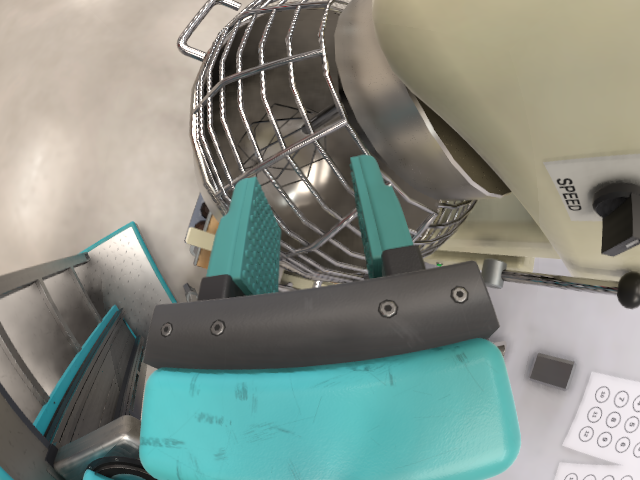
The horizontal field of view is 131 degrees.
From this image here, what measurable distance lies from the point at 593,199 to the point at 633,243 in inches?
1.43

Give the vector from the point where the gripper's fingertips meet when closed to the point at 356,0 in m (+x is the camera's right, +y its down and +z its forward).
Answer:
(0.031, -0.156, 0.022)

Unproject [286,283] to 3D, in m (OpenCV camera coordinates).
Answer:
(-0.054, 0.070, 0.445)

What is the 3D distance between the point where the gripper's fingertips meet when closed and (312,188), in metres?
0.071

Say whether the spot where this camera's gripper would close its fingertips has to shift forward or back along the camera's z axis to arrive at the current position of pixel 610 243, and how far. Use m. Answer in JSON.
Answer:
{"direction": "back", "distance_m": 0.037}

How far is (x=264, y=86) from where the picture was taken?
17.7 cm

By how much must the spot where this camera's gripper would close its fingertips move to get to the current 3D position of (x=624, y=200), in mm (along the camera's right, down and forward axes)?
(157, 0, -51)

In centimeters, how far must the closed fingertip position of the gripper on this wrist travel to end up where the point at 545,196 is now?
14.7

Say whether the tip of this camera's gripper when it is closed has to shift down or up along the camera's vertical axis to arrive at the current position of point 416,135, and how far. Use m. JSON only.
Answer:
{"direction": "up", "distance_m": 0.044}

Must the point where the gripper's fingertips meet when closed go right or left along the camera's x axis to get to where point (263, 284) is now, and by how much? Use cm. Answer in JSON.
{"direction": "left", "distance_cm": 1.7}

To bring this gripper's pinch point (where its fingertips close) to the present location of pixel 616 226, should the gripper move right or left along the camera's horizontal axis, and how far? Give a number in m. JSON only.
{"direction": "right", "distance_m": 0.161}

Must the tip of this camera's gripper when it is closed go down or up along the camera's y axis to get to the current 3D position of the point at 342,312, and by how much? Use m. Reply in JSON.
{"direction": "down", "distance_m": 0.037}

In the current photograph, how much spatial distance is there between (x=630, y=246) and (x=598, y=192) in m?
0.034

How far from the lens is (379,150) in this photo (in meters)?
0.190

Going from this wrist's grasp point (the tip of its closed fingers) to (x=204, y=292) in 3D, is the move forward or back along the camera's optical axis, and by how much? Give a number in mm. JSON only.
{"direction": "back", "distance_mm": 48}

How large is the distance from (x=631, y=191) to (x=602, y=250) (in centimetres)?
4.3

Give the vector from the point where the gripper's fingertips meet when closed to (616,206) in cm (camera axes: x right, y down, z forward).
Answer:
(16.1, 0.2, -4.2)

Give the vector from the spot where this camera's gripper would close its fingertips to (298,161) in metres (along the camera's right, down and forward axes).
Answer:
(-0.048, -0.169, 0.523)

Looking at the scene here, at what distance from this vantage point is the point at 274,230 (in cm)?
13.1

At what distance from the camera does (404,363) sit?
54 millimetres
